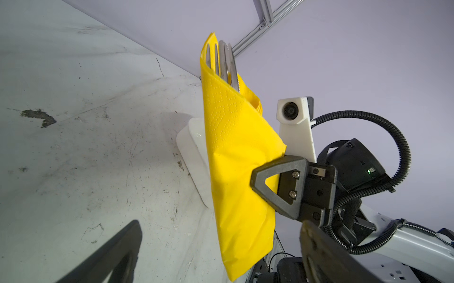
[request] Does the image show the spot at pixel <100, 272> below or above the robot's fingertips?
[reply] below
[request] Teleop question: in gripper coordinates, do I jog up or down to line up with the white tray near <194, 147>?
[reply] down
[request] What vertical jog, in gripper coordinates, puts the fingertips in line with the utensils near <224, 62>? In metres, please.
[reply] 0.082 m up
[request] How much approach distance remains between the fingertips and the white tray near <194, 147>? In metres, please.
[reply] 0.282 m
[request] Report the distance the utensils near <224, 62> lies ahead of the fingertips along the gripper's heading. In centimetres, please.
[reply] 6.6 cm
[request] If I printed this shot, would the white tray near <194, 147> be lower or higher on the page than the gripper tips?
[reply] higher
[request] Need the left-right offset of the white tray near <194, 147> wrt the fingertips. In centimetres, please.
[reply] 6.6 cm left
